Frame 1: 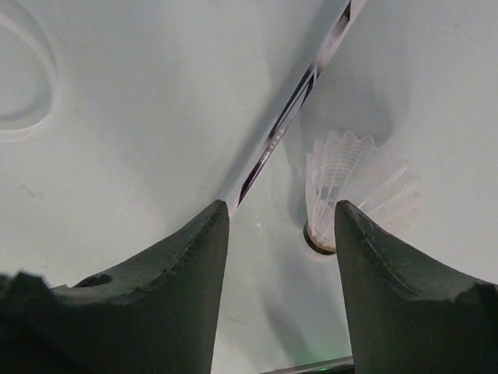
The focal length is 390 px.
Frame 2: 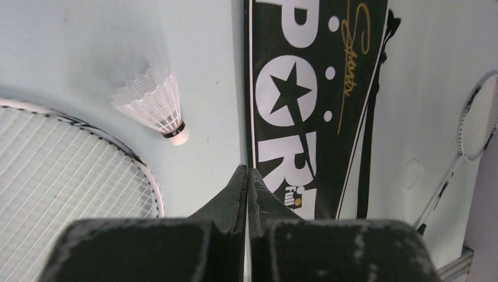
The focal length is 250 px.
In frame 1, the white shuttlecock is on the right.
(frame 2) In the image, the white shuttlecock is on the left.
